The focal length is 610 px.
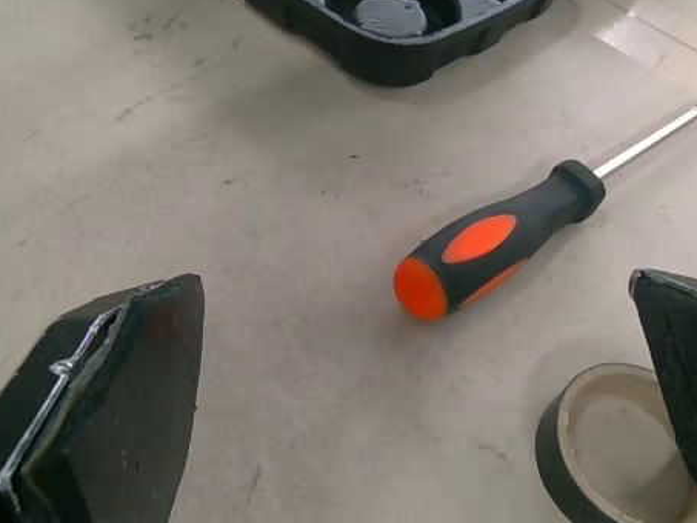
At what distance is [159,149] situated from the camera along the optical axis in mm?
233

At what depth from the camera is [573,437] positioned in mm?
182

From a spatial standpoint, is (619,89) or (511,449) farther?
(619,89)

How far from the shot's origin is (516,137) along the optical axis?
0.246m

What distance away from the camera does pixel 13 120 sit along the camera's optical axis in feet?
0.773

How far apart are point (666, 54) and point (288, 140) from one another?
185mm

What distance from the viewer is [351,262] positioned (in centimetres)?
21.1

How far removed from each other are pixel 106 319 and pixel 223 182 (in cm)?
15.8

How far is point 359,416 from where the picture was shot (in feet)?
0.604

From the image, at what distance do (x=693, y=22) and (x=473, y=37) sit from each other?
0.403 feet

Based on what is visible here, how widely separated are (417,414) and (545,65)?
173mm

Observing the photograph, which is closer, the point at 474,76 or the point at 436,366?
the point at 436,366

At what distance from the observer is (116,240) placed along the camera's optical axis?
21.0cm

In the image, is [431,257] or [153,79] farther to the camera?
[153,79]

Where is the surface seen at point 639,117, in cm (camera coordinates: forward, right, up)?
(25.4, 12.4, 6.1)

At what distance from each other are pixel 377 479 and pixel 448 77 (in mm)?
172

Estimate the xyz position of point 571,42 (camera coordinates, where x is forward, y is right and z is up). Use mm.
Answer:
(279, 105, 103)

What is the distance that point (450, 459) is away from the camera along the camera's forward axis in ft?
0.585

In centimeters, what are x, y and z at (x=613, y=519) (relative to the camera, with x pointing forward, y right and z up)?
(15.9, 6.8, -6.7)

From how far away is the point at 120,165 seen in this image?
0.227 m

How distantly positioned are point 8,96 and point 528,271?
21.6 cm
